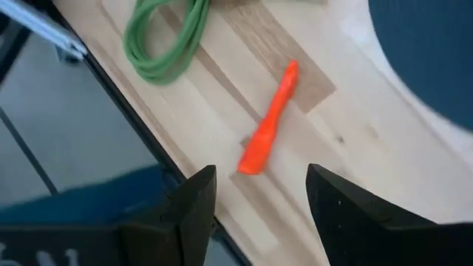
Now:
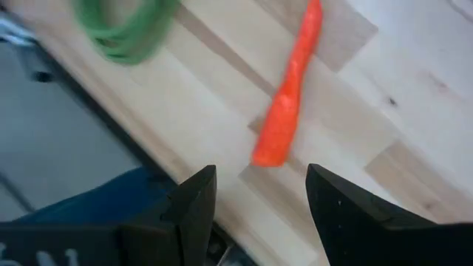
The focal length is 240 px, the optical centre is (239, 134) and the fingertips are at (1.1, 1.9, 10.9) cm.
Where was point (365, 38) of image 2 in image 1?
[327, 93]
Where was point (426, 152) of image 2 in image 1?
[361, 179]
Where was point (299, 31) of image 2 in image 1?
[282, 80]
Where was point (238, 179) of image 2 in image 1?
[229, 179]
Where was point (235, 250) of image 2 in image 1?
[218, 231]
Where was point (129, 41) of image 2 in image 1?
[162, 70]
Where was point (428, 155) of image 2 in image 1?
[362, 181]
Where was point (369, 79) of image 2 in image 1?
[326, 122]
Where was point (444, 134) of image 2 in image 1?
[374, 168]
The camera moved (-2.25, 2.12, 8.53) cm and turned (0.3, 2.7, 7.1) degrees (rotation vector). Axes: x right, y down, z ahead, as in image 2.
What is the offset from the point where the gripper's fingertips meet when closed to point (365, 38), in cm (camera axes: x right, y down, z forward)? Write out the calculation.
Match in image 1: (327, 93)
Lens distortion: small
Corrected for the turn = (327, 93) rotated by (-0.3, -2.7, -7.1) degrees = (309, 85)
Shift in x = 309 - 365 = -56 px
Pixels from centre = 309 - 239 = 70 px
Depth = (focal length * move right - pixels from centre * move ahead) / shift = (240 * (-2.25) - 70 * 8.53) / (-56) = (-540 - 597.1) / (-56) = -1137.1 / (-56) = 20.3 cm
Right of the camera ~ 10.7 cm
Down from the camera ~ -8.3 cm
Offset = (right, down, depth) - fingertips = (10.7, -8.3, 20.3) - (1.1, 1.9, 10.9) = (9.6, -10.2, 9.4) cm
Is that point where the fingertips would close? no
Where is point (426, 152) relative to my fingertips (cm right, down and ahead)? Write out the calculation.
Match in image 1: (361, 179)
Lens distortion: small
Corrected for the turn = (361, 179) rotated by (-0.3, -2.7, -7.1) degrees = (352, 165)
Shift in x = 352 - 426 = -74 px
Pixels from centre = 352 - 239 = 113 px
Depth = (focal length * move right - pixels from centre * move ahead) / shift = (240 * (-2.25) - 113 * 8.53) / (-74) = (-540 - 963.89) / (-74) = -1503.89 / (-74) = 20.3 cm
Right of the camera ~ 16.0 cm
Down from the camera ~ 1.5 cm
Offset = (right, down, depth) - fingertips = (16.0, 1.5, 20.3) - (1.1, 1.9, 10.9) = (14.9, -0.4, 9.4) cm
Is that point where the fingertips would close? no
